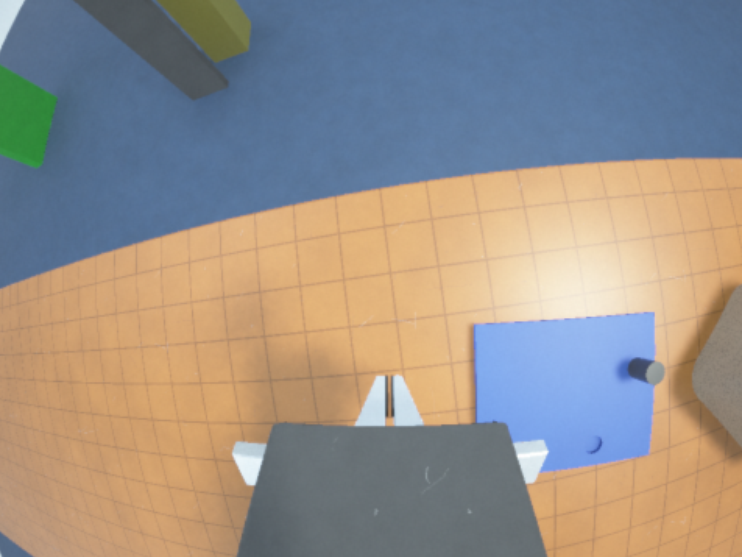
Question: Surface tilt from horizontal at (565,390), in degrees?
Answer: 0

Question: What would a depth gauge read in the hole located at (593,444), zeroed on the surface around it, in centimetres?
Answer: 0.5

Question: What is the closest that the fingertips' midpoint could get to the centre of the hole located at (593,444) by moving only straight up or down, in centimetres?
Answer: 16.7

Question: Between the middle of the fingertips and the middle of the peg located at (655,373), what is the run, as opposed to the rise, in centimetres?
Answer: 18.2

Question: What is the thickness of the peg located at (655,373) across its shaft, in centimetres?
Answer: 1.8

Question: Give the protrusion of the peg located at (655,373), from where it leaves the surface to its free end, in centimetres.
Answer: 3.1

